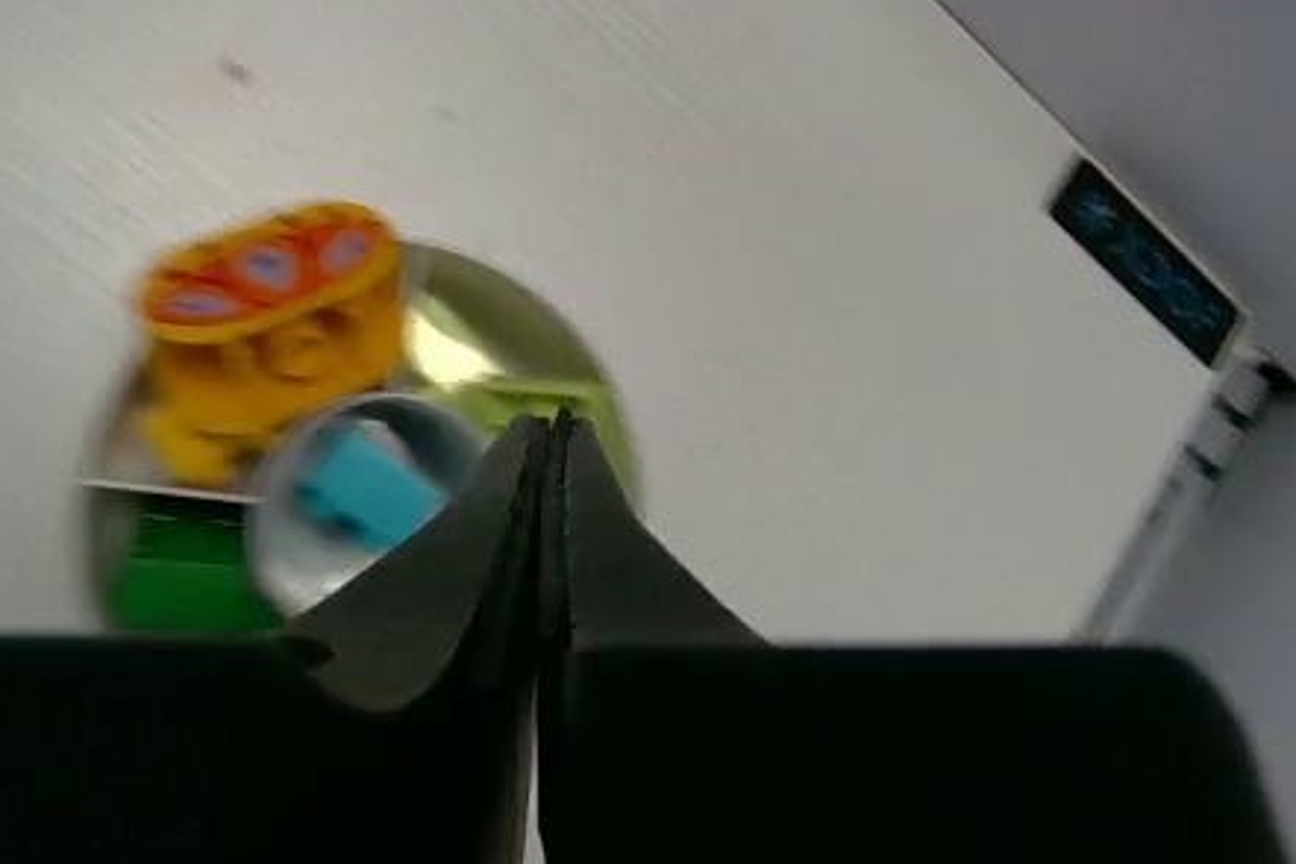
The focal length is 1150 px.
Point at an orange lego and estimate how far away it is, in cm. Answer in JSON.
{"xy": [277, 315], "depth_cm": 26.2}
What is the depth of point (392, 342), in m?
0.29
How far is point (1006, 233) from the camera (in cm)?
48.0
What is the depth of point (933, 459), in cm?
45.8
